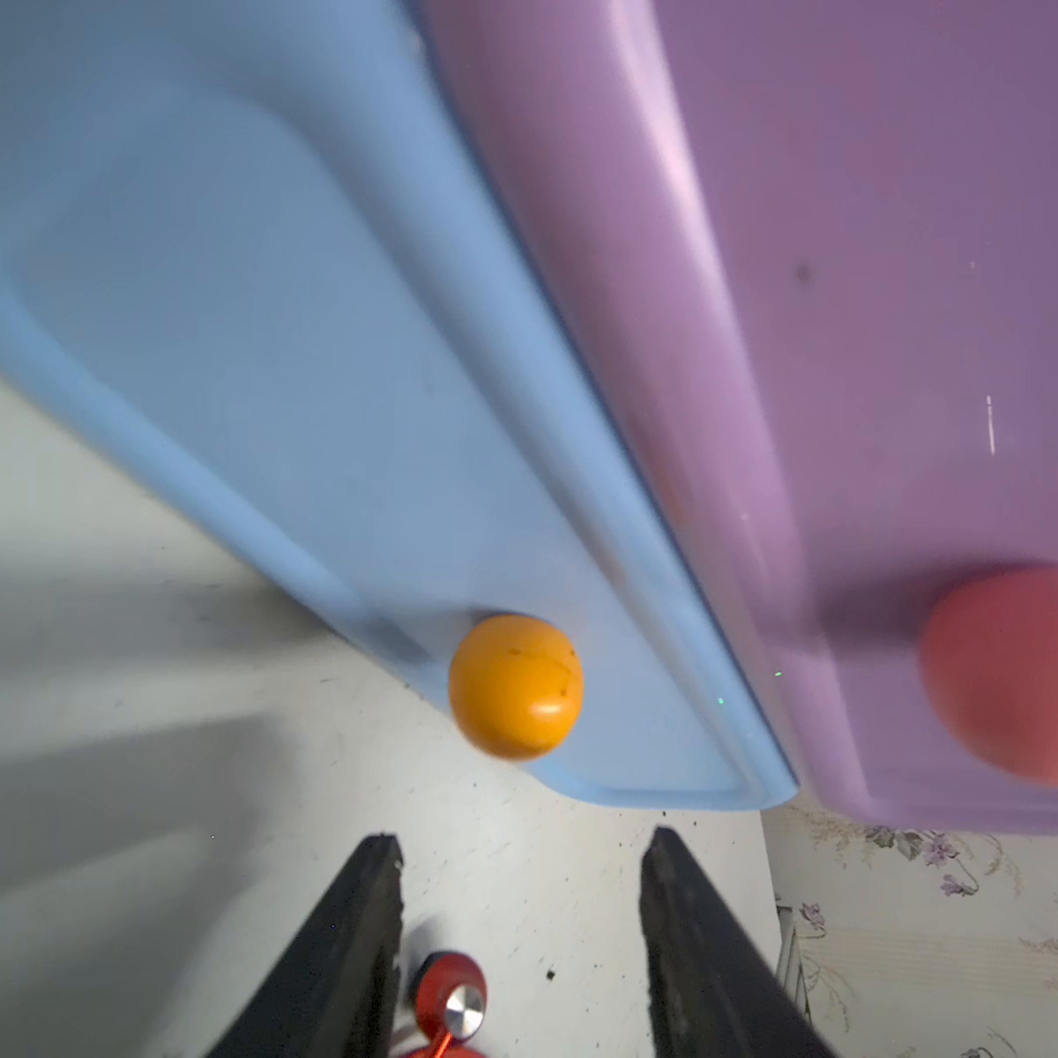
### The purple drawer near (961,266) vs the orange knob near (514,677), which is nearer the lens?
the purple drawer

